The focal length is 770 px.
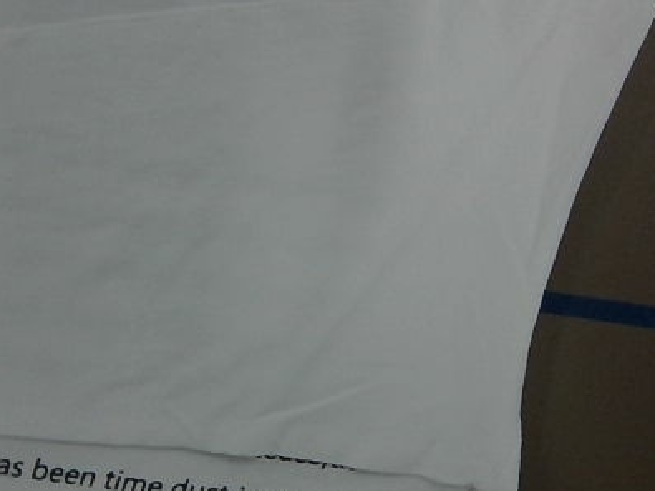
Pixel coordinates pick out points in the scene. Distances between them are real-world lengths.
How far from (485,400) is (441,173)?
0.100 meters

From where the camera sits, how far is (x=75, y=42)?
33.8 cm

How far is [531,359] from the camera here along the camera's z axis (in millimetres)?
336

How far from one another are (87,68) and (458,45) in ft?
0.532

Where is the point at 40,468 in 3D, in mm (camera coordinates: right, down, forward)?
(-123, 96, 334)

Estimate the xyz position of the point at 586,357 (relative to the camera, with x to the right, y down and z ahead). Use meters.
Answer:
(0.114, 0.050, 0.335)

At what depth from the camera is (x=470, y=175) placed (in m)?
0.334

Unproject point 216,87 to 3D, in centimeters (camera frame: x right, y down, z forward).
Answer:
(-4.8, -6.9, 33.6)

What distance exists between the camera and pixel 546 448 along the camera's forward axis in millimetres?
335

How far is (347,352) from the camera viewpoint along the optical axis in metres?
0.331

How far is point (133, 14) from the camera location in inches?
13.31

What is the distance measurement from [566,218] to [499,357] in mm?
68

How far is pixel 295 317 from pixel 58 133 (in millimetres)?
130

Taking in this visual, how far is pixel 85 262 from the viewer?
1.099ft

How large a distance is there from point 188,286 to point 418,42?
146 mm

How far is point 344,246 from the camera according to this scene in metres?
0.333

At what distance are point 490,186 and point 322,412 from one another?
0.122 metres

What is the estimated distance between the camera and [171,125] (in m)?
0.336
